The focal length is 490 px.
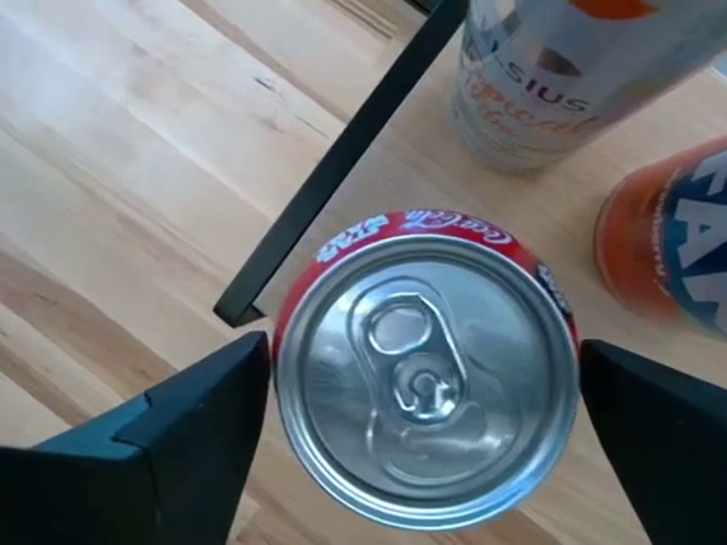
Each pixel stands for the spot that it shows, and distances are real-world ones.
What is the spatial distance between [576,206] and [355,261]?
0.144 metres

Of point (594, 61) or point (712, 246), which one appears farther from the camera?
point (712, 246)

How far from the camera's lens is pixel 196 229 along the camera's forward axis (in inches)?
14.79

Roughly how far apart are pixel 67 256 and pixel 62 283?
0.070ft

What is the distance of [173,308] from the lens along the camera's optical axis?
1.244ft

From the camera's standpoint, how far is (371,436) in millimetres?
95

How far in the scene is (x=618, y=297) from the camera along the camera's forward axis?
0.194 m

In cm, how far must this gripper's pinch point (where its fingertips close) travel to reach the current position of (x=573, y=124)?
7.0

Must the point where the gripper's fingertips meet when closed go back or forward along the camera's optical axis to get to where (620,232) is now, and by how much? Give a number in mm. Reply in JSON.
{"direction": "forward", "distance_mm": 63}

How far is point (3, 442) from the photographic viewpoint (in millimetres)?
396

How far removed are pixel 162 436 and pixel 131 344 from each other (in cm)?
35.6

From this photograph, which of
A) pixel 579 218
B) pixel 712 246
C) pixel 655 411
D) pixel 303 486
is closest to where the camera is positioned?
pixel 655 411

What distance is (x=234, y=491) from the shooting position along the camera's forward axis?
0.086m

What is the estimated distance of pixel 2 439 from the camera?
396mm

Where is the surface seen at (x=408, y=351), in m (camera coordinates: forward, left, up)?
(0.095, -0.009, -0.015)

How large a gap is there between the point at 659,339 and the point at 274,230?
164 millimetres

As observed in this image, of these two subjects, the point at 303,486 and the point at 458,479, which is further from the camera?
the point at 303,486

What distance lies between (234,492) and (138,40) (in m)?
0.388

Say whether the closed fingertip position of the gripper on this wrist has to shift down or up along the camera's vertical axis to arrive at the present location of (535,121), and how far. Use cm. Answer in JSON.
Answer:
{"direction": "up", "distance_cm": 5.8}

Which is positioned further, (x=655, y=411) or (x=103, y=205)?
(x=103, y=205)

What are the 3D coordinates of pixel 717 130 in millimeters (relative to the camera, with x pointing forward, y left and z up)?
(196, -147, 59)

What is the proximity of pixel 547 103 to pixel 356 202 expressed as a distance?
0.111m

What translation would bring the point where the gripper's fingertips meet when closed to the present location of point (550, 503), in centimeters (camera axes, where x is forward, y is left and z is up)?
(10.0, -6.5, -8.1)

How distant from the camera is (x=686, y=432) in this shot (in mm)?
73

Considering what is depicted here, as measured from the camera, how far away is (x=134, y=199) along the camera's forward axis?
380mm

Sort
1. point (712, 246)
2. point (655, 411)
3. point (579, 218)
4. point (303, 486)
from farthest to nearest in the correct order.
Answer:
1. point (303, 486)
2. point (579, 218)
3. point (712, 246)
4. point (655, 411)

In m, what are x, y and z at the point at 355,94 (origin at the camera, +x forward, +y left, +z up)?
(0.360, 0.006, 0.130)
